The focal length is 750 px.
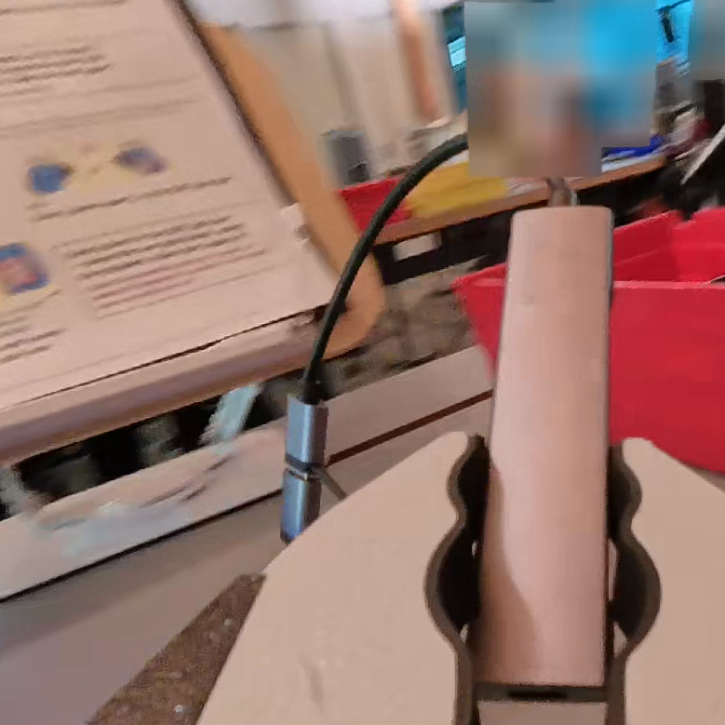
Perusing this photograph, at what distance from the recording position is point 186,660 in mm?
83

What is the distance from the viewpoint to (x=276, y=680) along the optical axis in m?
0.078

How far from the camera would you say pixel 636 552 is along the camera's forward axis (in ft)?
0.292

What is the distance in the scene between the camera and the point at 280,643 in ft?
0.272

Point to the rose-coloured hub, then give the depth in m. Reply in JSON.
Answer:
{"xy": [549, 389], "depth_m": 0.130}

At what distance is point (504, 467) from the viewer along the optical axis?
0.121 m

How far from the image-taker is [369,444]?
583 millimetres

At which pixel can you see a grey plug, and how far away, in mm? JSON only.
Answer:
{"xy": [300, 466], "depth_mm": 266}

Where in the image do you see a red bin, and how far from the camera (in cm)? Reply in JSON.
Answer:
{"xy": [714, 380], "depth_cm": 33.8}

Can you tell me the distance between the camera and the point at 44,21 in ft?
1.803
